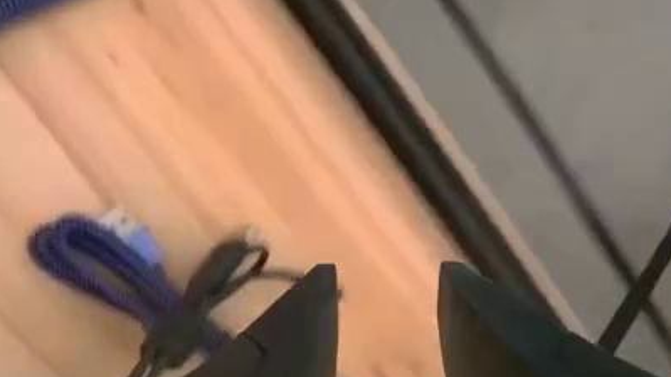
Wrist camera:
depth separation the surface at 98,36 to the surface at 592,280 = 135.4 cm.
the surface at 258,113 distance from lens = 26.7 cm.
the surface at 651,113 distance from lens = 188.5 cm.
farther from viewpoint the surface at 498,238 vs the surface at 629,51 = The surface at 629,51.
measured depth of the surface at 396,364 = 27.4 cm.
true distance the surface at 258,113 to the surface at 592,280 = 157.7 cm.
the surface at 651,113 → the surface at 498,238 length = 190.2 cm.
